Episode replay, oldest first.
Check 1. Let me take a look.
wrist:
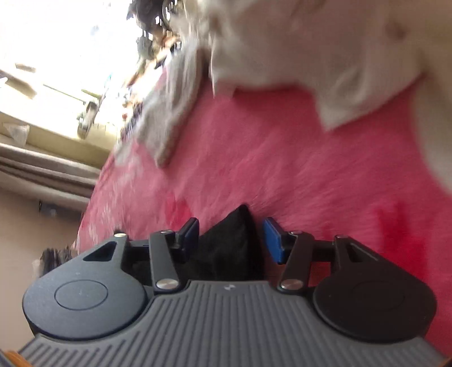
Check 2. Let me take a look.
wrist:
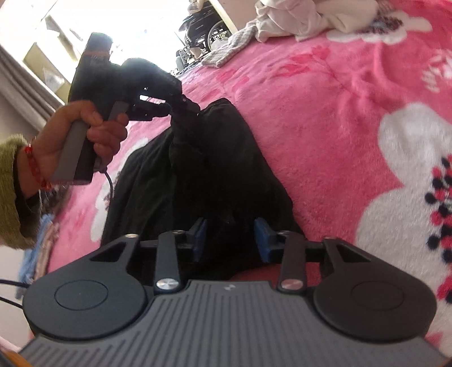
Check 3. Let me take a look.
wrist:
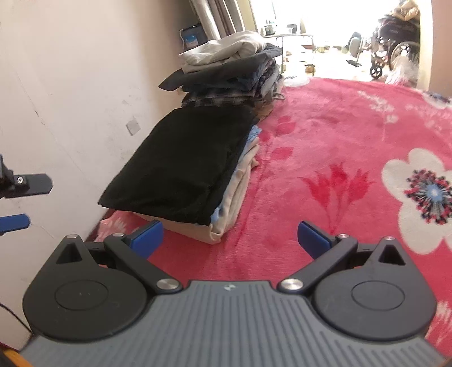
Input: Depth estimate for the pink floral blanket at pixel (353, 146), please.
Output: Looks like 37.1 cm.
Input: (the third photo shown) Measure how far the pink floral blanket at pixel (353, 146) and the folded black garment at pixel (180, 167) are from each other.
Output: Straight line: 33.1 cm.
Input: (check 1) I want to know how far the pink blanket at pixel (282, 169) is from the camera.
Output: Looks like 16.3 cm.
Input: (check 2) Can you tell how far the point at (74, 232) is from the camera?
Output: 40.8 cm or so.
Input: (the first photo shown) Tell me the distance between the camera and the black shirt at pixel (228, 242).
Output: I'd say 16.8 cm.
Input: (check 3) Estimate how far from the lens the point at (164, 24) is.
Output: Approximately 118.6 cm.
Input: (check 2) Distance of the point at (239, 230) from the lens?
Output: Around 16.1 cm.
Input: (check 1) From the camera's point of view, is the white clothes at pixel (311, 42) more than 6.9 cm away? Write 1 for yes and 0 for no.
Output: 1
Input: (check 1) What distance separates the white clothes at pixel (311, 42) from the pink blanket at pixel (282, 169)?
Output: 9.7 cm
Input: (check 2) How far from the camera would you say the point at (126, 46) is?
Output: About 261.6 cm.
